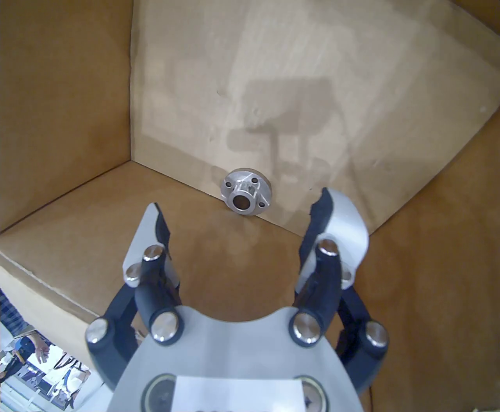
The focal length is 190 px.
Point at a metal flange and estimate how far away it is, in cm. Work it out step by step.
Pixel: (244, 192)
Endpoints: (220, 191), (272, 191)
Size in pixels = 272 - 220 = 52 px
Real size ~ 5.6 cm
Distance = focal length * real size / size in pixels = 190 * 5.6 / 52 = 20.5 cm
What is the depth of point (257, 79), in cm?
14.6
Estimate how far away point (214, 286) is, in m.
0.158
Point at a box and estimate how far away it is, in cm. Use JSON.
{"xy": [273, 77], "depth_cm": 14.3}
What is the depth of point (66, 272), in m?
0.128
